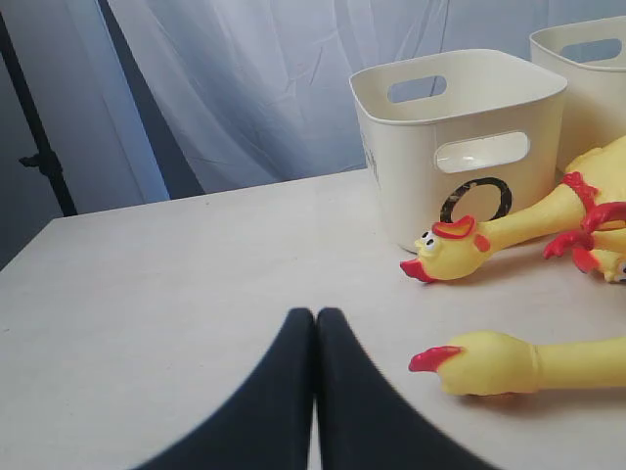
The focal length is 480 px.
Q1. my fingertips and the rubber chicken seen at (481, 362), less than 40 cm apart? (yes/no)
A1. Yes

